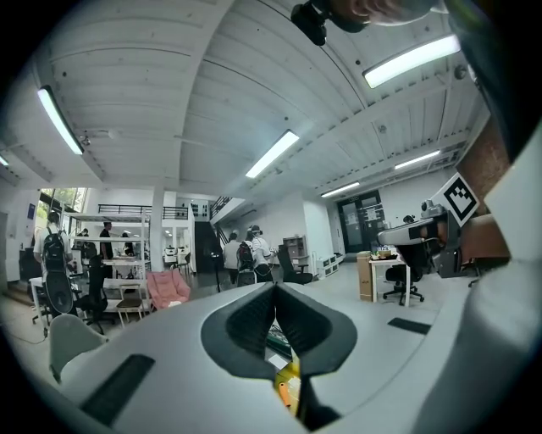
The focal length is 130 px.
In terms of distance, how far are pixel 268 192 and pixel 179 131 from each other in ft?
10.478

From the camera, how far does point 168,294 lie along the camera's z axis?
163.4 centimetres

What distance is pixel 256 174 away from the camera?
88.81 inches

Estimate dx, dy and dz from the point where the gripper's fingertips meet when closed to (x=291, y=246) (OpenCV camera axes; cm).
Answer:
(62.4, 83.1, 399.0)

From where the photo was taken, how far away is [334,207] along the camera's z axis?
531.2 centimetres

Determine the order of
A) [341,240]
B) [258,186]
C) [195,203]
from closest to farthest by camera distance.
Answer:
1. [258,186]
2. [341,240]
3. [195,203]

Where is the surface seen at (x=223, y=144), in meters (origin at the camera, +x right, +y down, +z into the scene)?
(-0.848, -1.289, 1.944)

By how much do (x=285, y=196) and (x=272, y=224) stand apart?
1.204 m

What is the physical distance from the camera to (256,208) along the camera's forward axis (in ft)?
18.386

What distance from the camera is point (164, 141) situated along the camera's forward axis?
59.74 inches

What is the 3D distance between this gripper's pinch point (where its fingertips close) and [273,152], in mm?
1904

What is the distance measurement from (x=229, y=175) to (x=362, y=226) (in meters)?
5.254

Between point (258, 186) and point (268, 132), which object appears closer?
point (268, 132)

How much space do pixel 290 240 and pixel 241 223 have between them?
313.3cm

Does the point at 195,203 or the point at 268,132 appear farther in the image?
the point at 195,203

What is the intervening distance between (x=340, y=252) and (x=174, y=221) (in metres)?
8.635

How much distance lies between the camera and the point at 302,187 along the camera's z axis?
408.6cm

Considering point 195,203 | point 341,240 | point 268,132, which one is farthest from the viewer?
point 195,203

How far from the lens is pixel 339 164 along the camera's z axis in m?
2.861

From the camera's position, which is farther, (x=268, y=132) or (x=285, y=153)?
(x=285, y=153)

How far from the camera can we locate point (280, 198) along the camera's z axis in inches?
181.13

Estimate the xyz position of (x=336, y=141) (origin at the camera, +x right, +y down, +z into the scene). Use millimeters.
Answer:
(1055, -1286, 1785)

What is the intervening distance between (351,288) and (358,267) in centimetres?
108.2

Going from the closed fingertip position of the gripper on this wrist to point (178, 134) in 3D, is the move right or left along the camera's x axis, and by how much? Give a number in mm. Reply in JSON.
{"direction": "left", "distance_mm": 1270}

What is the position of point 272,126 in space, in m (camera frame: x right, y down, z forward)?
(-0.002, -1.414, 1.705)

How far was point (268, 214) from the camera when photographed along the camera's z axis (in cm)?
508.6

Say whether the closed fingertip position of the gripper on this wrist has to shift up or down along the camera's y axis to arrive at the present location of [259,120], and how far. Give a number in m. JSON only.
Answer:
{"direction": "up", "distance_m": 1.470}
